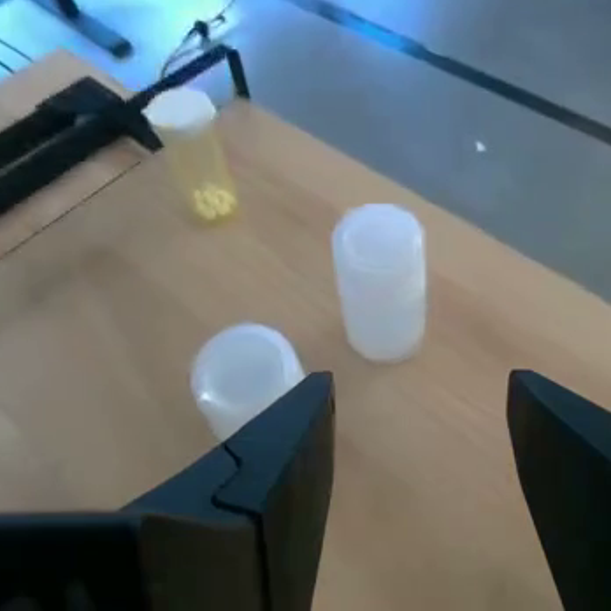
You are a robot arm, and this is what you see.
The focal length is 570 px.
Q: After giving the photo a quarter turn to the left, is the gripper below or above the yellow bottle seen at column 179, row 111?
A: above
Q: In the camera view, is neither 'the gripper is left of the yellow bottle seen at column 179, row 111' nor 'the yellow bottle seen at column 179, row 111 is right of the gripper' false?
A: no
